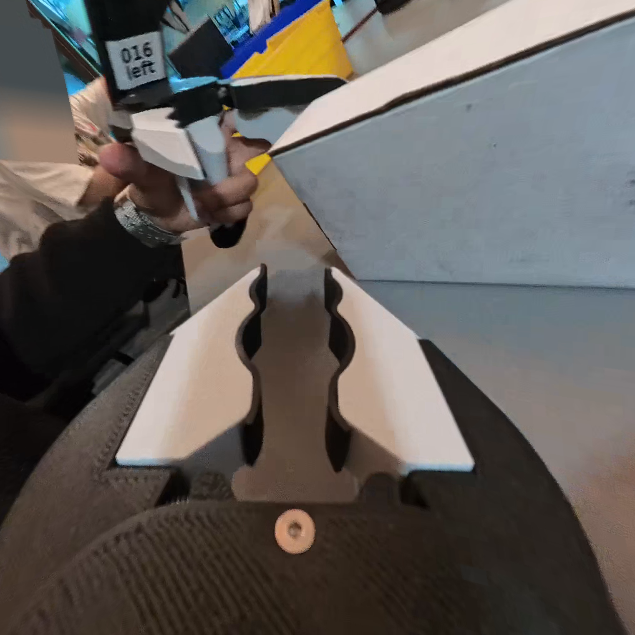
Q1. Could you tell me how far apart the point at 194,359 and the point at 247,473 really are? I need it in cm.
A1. 14.5 cm.

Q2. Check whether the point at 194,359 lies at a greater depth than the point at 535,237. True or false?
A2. False.

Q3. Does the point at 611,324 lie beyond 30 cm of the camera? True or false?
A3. False.

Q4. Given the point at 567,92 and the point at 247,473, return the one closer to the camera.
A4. The point at 567,92.

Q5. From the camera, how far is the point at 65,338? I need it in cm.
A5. 34.8 cm.

